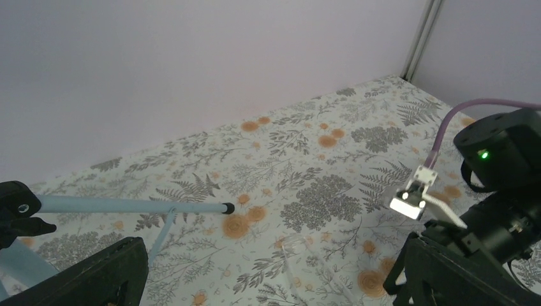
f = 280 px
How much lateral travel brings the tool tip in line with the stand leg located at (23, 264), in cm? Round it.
18 cm left
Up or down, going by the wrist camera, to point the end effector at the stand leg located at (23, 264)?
down
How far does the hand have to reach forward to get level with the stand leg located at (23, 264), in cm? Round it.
7 cm
